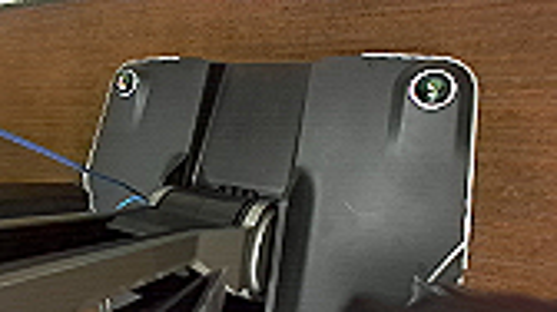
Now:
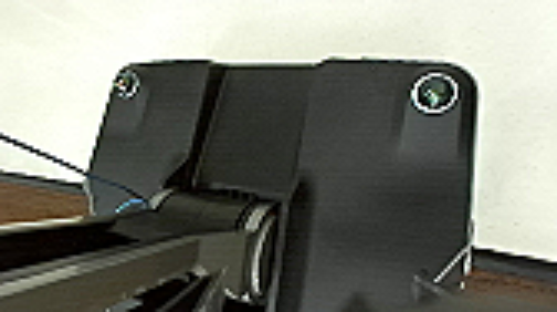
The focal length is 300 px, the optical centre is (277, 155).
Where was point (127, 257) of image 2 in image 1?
[125, 250]
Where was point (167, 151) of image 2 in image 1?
[167, 148]
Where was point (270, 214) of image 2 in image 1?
[270, 208]
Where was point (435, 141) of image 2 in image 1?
[433, 137]
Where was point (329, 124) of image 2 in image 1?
[328, 121]
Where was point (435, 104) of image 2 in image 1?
[433, 101]
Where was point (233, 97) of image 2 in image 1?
[232, 95]
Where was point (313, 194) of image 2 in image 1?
[311, 190]
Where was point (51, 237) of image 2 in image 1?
[51, 231]
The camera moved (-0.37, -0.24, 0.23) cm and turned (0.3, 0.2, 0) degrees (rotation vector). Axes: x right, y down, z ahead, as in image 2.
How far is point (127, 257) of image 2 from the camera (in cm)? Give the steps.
Match in image 1: (125, 250)
Lens distortion: small
Corrected for the turn = (125, 250) rotated by (-0.3, -0.2, 0) degrees = (123, 252)
Disparity in y = 252 - 257 = -5 px, too small to triangulate
Depth by eye ≈ 18.9 cm
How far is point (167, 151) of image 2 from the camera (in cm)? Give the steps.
Match in image 1: (167, 148)
Lens distortion: small
Corrected for the turn = (167, 148) rotated by (-0.3, -0.2, 0) degrees = (166, 150)
Disparity in x = 166 - 167 = -1 px, too small to triangulate
Depth by eye ≈ 52.8 cm
